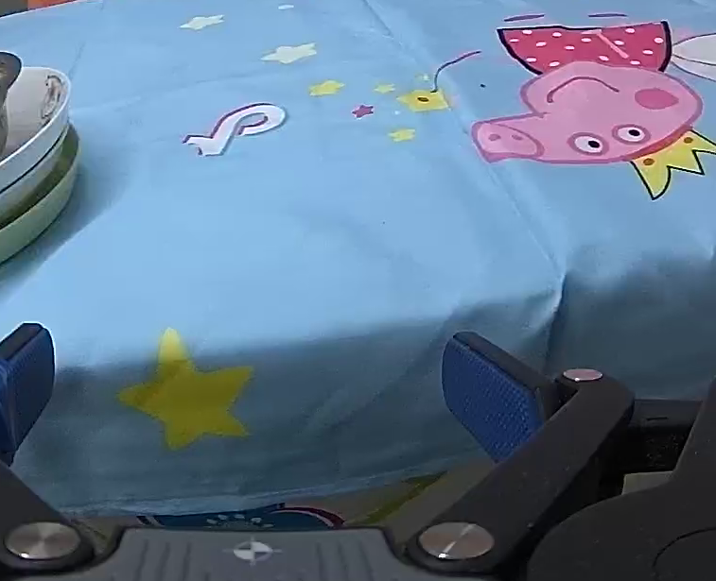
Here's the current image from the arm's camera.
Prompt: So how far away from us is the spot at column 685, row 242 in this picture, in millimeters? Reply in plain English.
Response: From the lens, the spot at column 685, row 242 is about 264 millimetres away.

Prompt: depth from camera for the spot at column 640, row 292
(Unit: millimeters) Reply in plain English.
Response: The estimated depth of the spot at column 640, row 292 from the camera is 258 millimetres.

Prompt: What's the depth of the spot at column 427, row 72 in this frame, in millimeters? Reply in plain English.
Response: The camera's distance to the spot at column 427, row 72 comes out to 421 millimetres.

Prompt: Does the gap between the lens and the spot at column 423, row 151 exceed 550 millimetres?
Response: No

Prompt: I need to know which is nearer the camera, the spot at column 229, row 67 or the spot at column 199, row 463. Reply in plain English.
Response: The nearer to the camera, of the spot at column 229, row 67 and the spot at column 199, row 463, is the spot at column 199, row 463.

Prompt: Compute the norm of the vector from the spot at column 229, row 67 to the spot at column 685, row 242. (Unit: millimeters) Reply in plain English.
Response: The vector from the spot at column 229, row 67 to the spot at column 685, row 242 has a length of 329 millimetres.

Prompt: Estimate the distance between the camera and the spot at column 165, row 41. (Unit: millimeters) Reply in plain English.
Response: The spot at column 165, row 41 sits 530 millimetres from the camera.

